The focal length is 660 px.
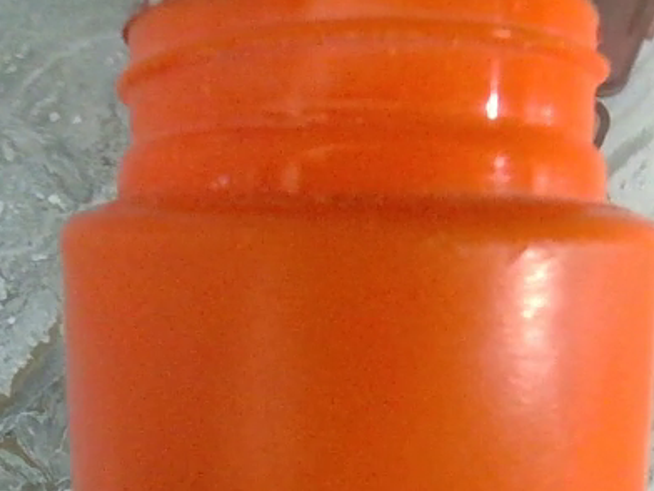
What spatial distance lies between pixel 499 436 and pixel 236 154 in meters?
0.030

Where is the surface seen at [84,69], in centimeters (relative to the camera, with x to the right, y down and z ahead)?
(-6.0, -4.3, 16.6)

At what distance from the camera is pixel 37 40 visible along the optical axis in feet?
0.557

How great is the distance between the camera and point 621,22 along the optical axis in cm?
11.0

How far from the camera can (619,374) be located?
0.174 ft

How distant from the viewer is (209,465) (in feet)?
0.162

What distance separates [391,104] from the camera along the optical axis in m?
0.053

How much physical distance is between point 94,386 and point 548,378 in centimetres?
3.7

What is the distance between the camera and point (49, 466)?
7.47 inches

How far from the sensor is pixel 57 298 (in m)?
0.179

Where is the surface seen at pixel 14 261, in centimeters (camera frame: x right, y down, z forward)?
(-8.6, 0.5, 18.2)

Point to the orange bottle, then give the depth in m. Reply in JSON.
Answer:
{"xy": [364, 404], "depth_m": 0.047}

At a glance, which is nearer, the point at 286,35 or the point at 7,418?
the point at 286,35

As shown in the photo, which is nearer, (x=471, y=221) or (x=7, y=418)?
(x=471, y=221)

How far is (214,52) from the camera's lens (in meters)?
0.055
